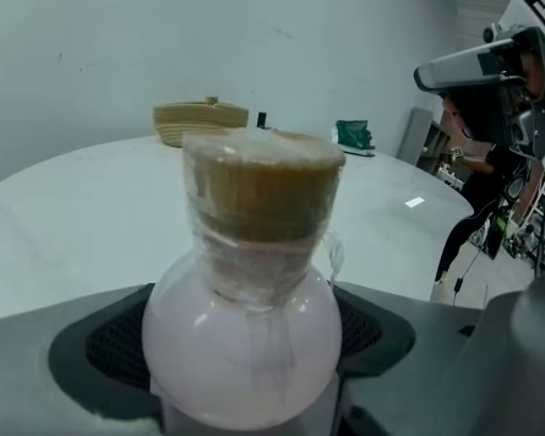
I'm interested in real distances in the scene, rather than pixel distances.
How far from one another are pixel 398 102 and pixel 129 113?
122.9 centimetres

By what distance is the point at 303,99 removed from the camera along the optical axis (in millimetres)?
551

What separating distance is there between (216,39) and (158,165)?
37.2cm

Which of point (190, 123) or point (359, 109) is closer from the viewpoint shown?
point (190, 123)

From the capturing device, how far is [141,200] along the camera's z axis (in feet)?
0.588

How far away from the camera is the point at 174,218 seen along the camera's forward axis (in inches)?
6.71

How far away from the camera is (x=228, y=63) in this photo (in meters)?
0.374

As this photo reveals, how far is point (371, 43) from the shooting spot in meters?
0.537

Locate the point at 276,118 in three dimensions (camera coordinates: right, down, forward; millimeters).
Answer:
(20, -319, 544)

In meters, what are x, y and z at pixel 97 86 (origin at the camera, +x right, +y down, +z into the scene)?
(-0.394, -0.298, 0.241)

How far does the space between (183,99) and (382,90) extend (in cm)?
88.6

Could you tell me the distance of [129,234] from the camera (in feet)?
0.450

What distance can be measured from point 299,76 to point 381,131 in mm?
628

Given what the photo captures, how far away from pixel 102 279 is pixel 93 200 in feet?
0.410

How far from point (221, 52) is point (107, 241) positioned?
0.500 m

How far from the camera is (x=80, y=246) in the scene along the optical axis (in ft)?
0.358

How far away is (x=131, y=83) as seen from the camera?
0.285 meters

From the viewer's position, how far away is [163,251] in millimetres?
135

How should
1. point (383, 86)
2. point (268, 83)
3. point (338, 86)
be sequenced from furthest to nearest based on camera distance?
point (383, 86) > point (338, 86) > point (268, 83)

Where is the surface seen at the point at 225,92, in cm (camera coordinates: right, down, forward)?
(-11.7, -34.0, 42.0)

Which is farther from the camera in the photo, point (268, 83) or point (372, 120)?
point (372, 120)

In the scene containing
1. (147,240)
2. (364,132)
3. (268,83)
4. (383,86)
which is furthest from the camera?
(383,86)
